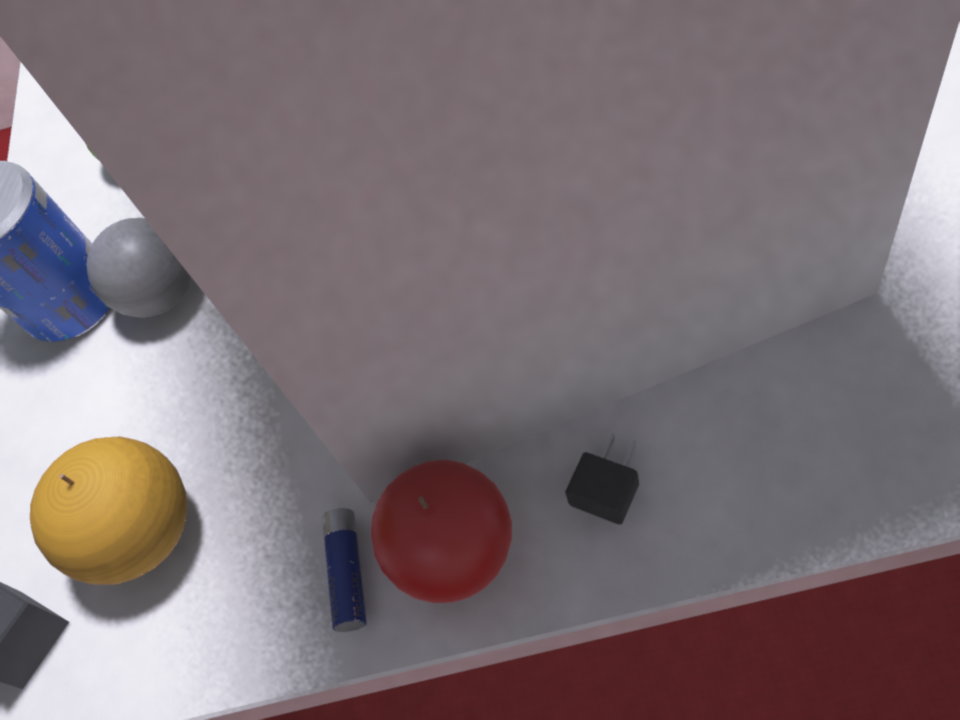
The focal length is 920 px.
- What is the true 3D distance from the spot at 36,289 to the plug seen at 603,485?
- 15 inches
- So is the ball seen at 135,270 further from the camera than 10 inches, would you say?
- Yes
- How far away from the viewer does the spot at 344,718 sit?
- 52 inches
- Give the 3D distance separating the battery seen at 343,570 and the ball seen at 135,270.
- 10 inches
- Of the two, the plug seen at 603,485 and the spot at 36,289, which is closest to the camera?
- The plug seen at 603,485
